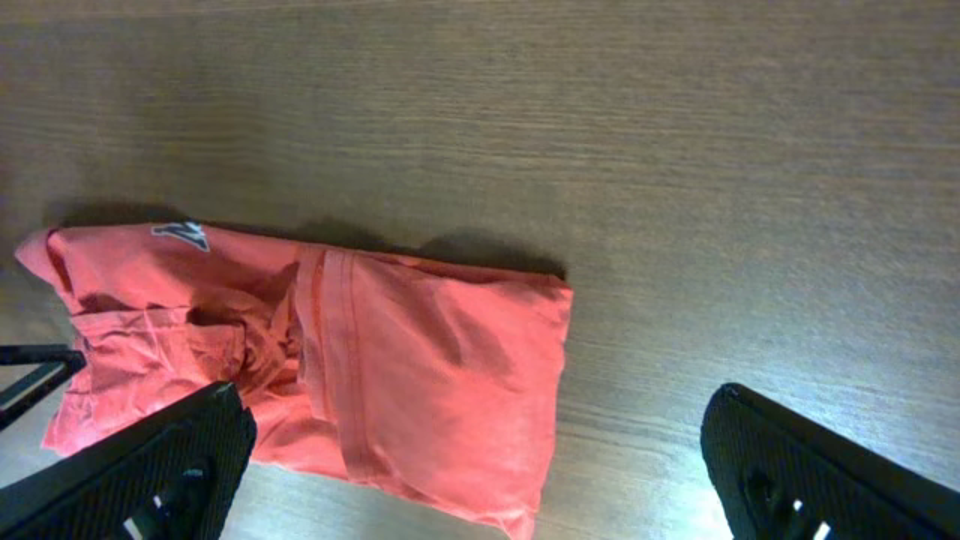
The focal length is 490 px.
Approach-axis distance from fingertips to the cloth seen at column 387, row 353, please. It's 19cm.
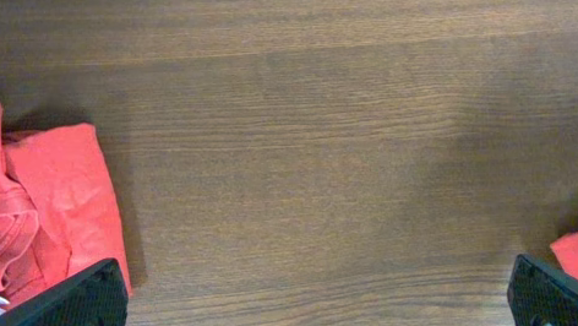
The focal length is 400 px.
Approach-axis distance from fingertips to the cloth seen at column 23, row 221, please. It's 22cm.
